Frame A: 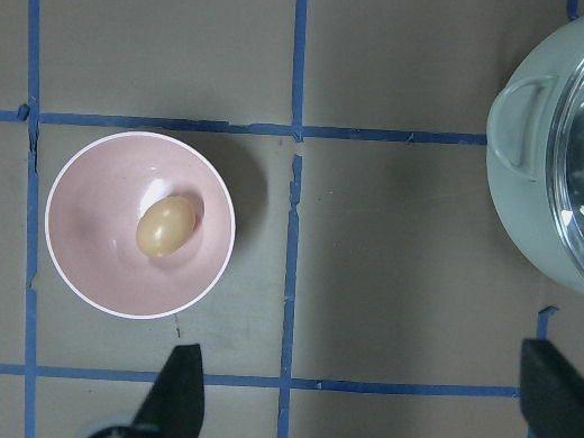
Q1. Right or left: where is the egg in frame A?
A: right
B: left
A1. B: left

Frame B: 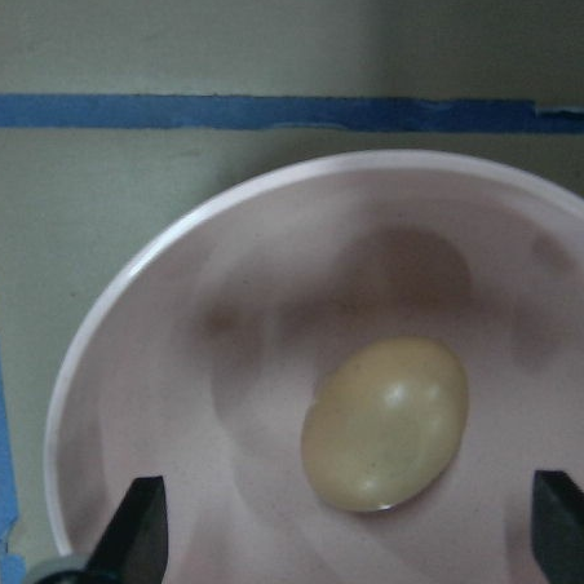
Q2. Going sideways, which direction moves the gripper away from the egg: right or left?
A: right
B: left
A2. B: left

